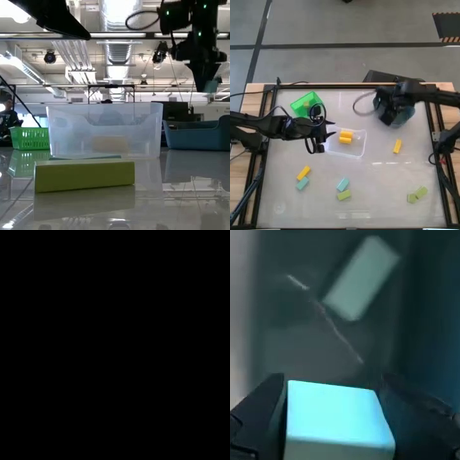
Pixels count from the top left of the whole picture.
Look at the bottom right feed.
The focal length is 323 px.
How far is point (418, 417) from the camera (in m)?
0.07
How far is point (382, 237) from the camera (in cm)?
25.3
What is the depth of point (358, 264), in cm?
23.9
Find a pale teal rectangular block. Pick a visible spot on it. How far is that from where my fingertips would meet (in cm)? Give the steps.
Where the fingertips would meet: at (339, 389), depth: about 10.9 cm
Pale teal rectangular block: at (335, 428), depth: about 8.5 cm
Ahead = object depth - fingertip depth = 8.5 - 10.9 = -2.4 cm
Right of the fingertips: about -0.3 cm
Down from the fingertips: about 0.6 cm
Total distance = sqrt(ahead^2 + right^2 + down^2) = sqrt((-2.4)^2 + (-0.3)^2 + 0.6^2) = 2.5 cm
